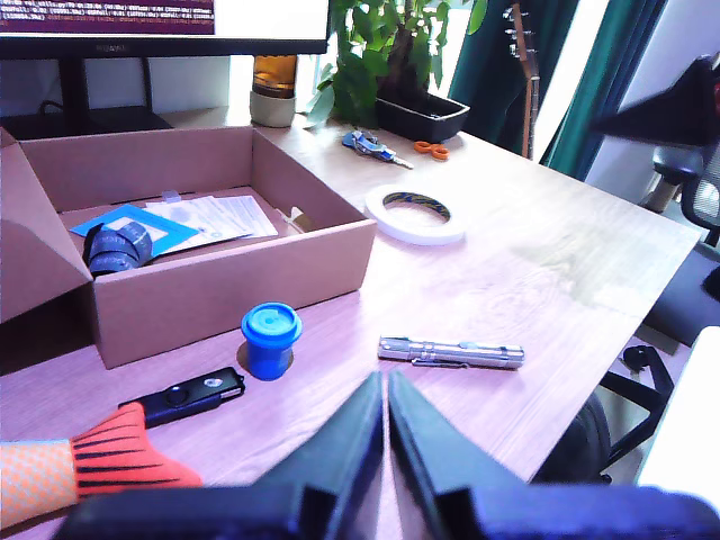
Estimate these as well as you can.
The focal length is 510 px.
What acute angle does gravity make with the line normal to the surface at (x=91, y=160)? 87 degrees
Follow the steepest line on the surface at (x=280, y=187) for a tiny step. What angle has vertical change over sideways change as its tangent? 89 degrees
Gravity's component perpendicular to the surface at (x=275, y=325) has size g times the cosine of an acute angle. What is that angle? 1 degree
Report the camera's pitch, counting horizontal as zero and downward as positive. 33 degrees
